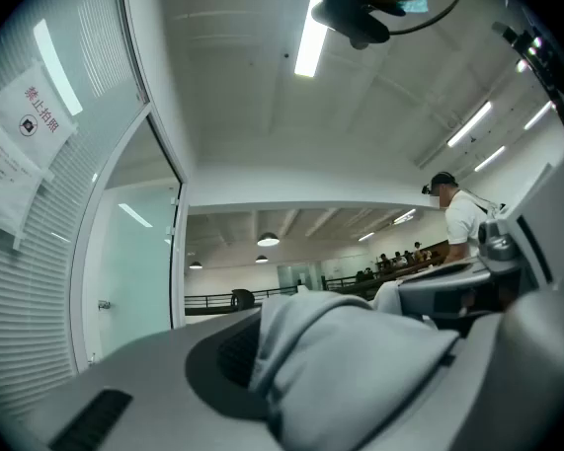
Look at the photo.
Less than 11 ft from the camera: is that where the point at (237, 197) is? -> yes
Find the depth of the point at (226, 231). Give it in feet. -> 19.5
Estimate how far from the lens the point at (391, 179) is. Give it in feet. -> 9.0
